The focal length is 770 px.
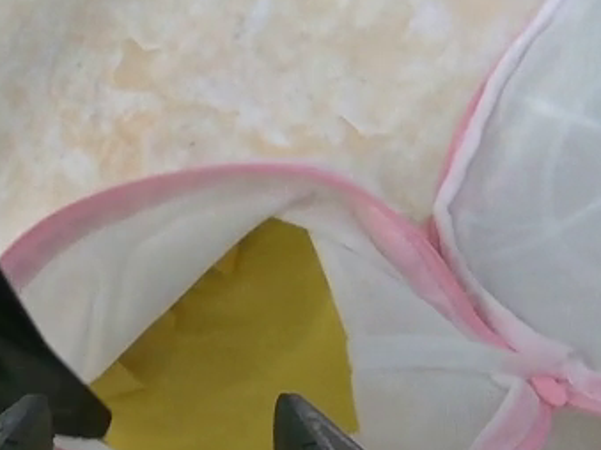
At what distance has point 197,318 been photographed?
0.910 ft

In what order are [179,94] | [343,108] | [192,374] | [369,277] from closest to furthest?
[369,277], [192,374], [343,108], [179,94]

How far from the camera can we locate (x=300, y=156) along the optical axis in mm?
350

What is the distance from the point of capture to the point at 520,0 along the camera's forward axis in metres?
0.324

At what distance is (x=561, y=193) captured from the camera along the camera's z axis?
286 millimetres

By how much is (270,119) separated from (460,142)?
93mm

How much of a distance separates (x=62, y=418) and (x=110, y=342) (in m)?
0.072

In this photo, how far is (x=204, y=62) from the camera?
397 millimetres

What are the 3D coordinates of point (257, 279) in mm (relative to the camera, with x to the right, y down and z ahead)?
(-16, 19, 273)

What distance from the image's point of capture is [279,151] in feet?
1.172

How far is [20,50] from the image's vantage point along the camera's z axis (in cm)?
47.8

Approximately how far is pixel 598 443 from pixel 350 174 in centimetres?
14.2

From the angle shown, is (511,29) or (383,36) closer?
(511,29)

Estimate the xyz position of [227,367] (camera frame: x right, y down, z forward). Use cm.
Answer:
(-2.6, 5.1, 26.9)

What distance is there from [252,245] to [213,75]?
14.4 centimetres

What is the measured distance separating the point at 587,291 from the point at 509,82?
0.091 metres

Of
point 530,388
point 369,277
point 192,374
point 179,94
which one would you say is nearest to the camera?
point 530,388

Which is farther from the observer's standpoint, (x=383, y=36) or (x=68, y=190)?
(x=68, y=190)

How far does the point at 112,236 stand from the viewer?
264 mm

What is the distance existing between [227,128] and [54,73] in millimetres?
144

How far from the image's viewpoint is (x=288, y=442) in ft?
0.421

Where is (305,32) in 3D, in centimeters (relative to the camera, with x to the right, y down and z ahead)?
(0.1, -8.8, 37.0)

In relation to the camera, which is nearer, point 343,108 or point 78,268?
point 78,268
